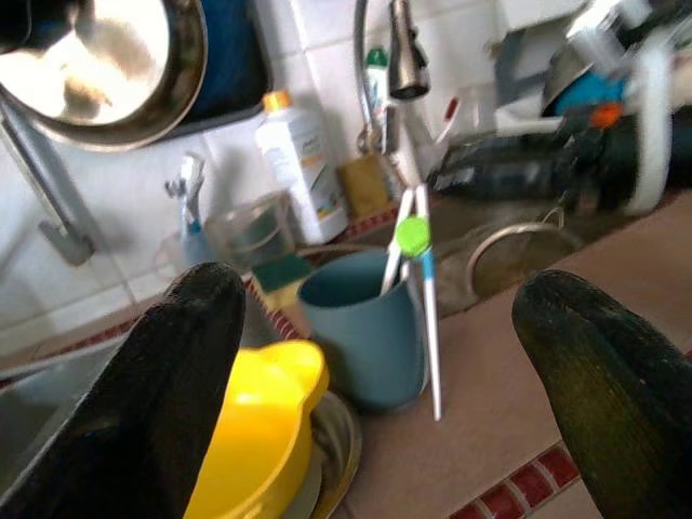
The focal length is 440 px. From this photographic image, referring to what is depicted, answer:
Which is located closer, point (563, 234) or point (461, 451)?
point (461, 451)

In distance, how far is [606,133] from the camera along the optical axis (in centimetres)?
23.3

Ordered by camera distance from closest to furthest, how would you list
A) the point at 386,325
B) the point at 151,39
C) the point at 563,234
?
1. the point at 386,325
2. the point at 151,39
3. the point at 563,234

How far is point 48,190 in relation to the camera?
568 mm

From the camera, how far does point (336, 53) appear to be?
2.315ft

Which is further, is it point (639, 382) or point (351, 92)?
point (351, 92)

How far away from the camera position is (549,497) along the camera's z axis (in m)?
0.232

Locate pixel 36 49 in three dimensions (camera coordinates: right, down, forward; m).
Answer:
(-0.358, -0.236, 0.502)

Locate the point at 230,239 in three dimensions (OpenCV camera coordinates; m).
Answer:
(-0.159, -0.021, 0.592)

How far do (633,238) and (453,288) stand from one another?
0.261 metres

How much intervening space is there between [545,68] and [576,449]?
848mm

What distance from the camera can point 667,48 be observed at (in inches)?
8.45

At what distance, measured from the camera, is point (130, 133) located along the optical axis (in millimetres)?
573

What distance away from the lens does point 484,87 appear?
77.1 centimetres

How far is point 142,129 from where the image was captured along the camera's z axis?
579 millimetres

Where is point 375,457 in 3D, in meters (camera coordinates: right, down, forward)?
(0.018, 0.128, 0.275)

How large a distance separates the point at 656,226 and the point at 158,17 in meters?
0.596

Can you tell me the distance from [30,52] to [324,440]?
545 millimetres

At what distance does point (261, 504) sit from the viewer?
201 mm

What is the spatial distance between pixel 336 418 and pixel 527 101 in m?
0.696

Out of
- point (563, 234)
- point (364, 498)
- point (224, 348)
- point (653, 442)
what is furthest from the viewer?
point (563, 234)

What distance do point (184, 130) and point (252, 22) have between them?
17.8cm

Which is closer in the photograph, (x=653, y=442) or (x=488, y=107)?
(x=653, y=442)
